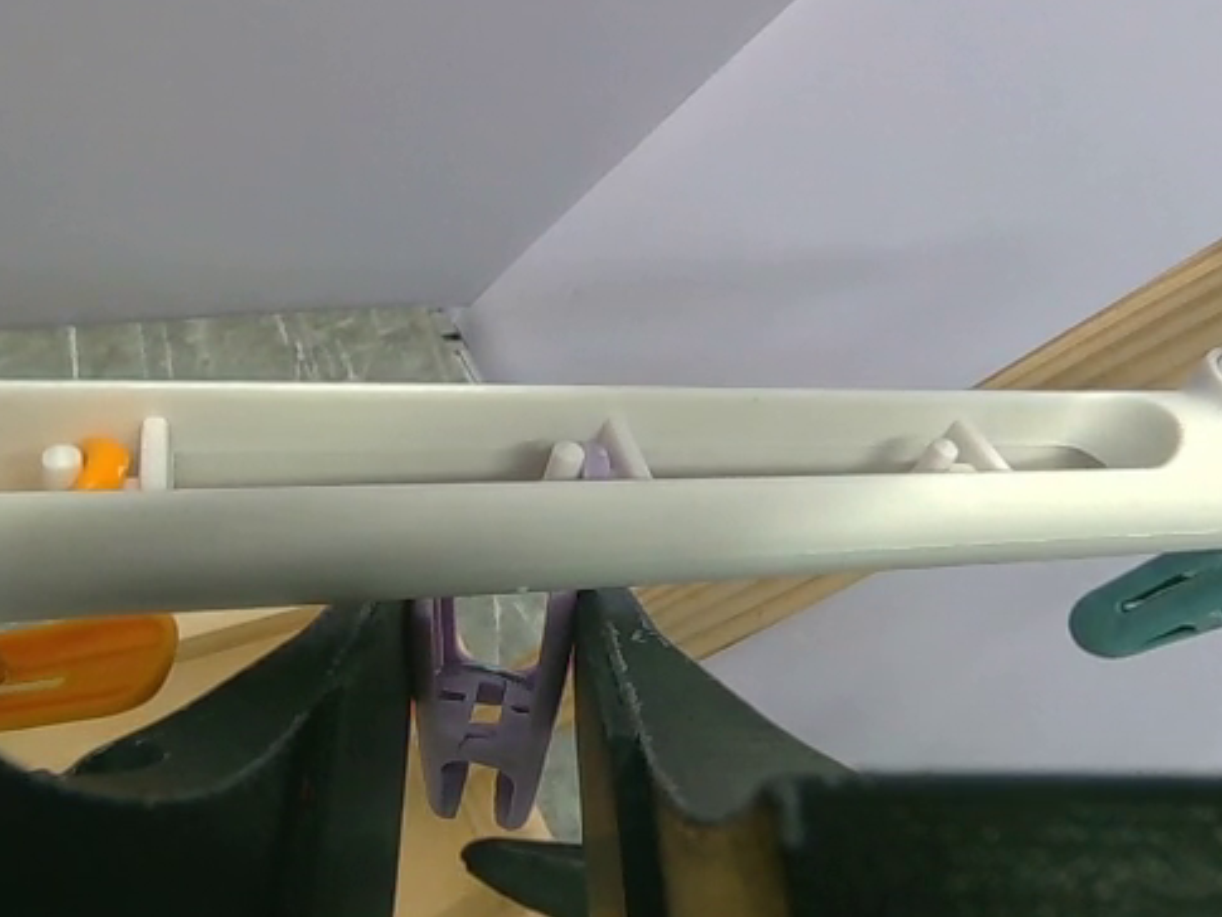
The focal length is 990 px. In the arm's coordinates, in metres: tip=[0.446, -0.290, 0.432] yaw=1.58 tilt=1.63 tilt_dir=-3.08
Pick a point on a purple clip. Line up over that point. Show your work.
Purple clip: pixel (487, 714)
Where the gripper would land: (498, 571)
Offset right in the image ~ 0.004 m
Offset up in the image ~ -0.020 m
Image right, in the arm's axes = (cos(yaw), sin(yaw)) = (cos(1.58), sin(1.58)) = (-0.009, 1.000)
Image up, in the arm's axes = (-sin(yaw), cos(yaw)) = (-1.000, -0.009)
Move = offset right * image right + offset up * image up = 0.004 * (-0.009, 1.000) + (-0.020) * (-1.000, -0.009) = (0.020, 0.004) m
Goal = tip + move = (0.446, -0.290) + (0.020, 0.004) = (0.466, -0.286) m
Length of the move = sqrt(0.020**2 + 0.004**2) = 0.02040 m
Already lined up (within 0.02 m)? 0.02040 >= 0.02, so no
